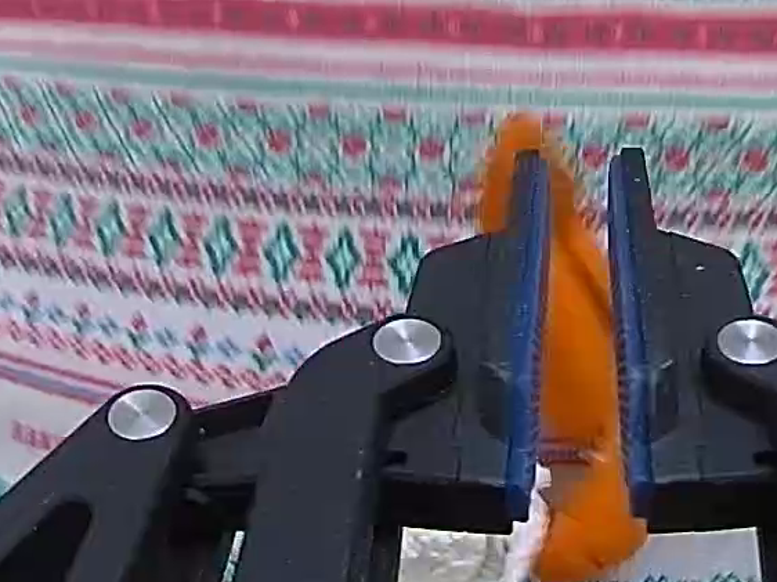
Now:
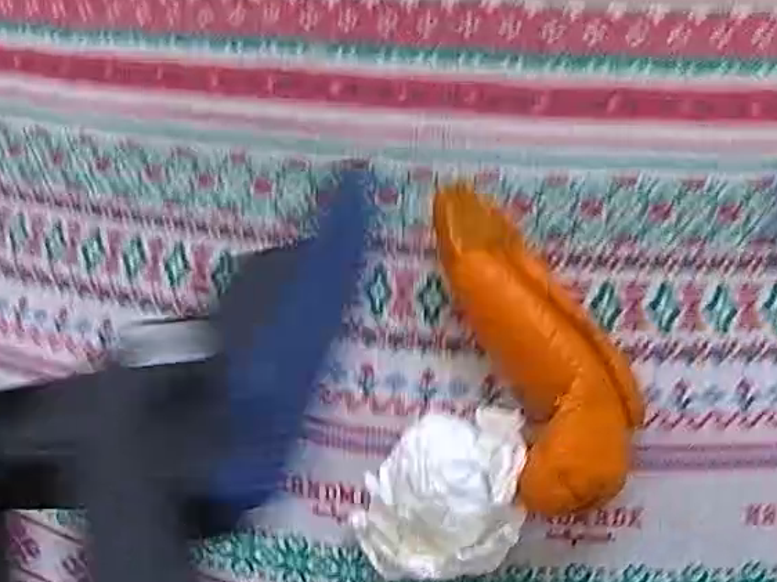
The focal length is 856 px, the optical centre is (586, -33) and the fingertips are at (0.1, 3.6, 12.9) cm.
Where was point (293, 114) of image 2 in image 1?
[244, 48]
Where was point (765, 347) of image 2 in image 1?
out of view
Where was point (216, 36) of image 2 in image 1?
out of view
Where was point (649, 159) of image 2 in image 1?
[662, 97]
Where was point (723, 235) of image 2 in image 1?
[749, 186]
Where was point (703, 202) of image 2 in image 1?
[725, 147]
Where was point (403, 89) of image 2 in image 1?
[371, 17]
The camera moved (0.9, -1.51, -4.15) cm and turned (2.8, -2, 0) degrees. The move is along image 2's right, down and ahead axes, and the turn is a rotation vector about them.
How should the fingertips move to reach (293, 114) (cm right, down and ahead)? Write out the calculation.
Match in image 1: (244, 48)
Lens distortion: too large to triangulate
Depth by eye ≈ 28.0 cm
Right of the camera ≈ -10.1 cm
Down from the camera ≈ 5.0 cm
From the fingertips = (right, down, depth) - fingertips = (-10.1, 5.0, 28.0) - (0.1, 3.6, 12.9) = (-10.2, 1.4, 15.1) cm
Is that point where the fingertips would close? no
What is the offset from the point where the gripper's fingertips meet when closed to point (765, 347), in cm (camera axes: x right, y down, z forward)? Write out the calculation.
Match in image 1: out of view, so can't triangulate
Depth by eye ≈ 24.3 cm
Right of the camera ≈ 5.6 cm
Down from the camera ≈ 11.8 cm
From the fingertips = (right, down, depth) - fingertips = (5.6, 11.8, 24.3) - (0.1, 3.6, 12.9) = (5.5, 8.2, 11.4) cm
Is that point where the fingertips would close? no
